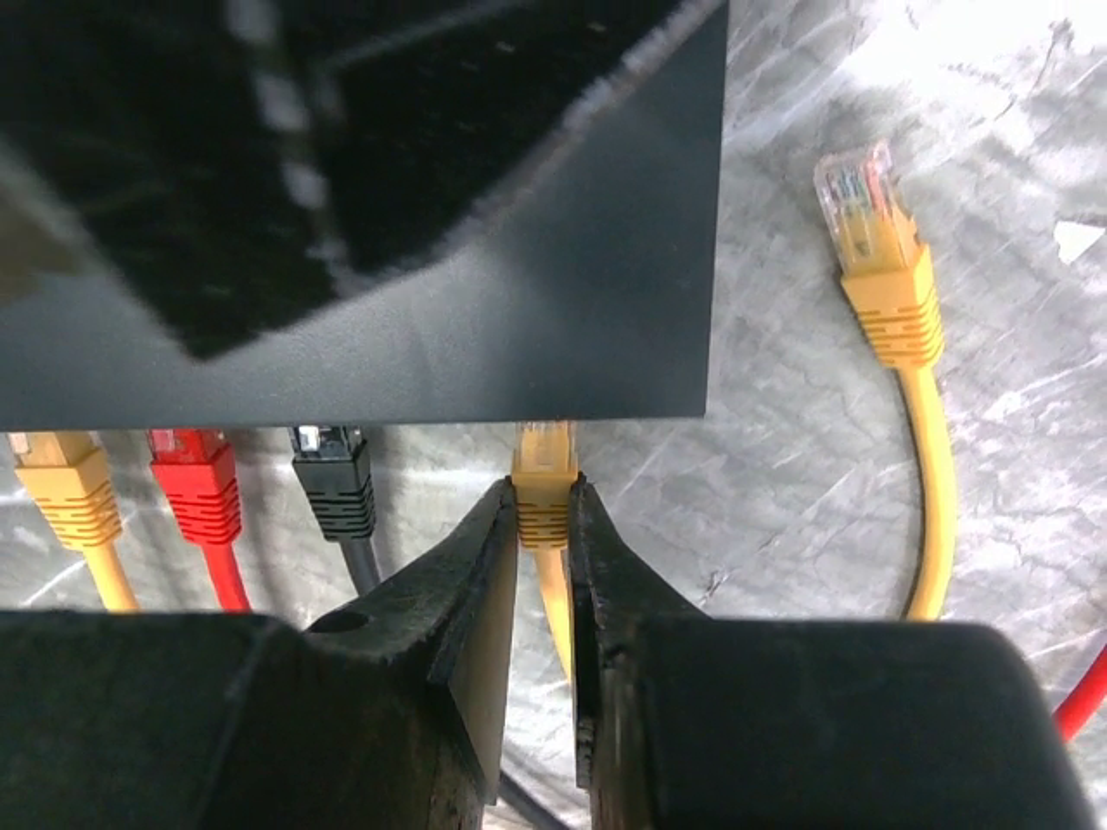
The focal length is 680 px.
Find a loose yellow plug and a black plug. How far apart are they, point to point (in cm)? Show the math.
Loose yellow plug: pixel (874, 242), depth ≈ 11.8 cm
Black plug: pixel (332, 476), depth ≈ 13.7 cm
Gap across the image ≈ 10.9 cm
Depth gap = 13.7 − 11.8 = 1.9 cm
Total distance = √(gap across the image² + depth gap²) = √(10.9² + 1.9²) = 11.1 cm
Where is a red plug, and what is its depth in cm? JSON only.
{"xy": [194, 485], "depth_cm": 13.9}
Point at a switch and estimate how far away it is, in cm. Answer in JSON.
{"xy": [519, 260], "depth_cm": 11.2}
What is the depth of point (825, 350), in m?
0.138
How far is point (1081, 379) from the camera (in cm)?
13.9
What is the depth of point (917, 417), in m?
0.140
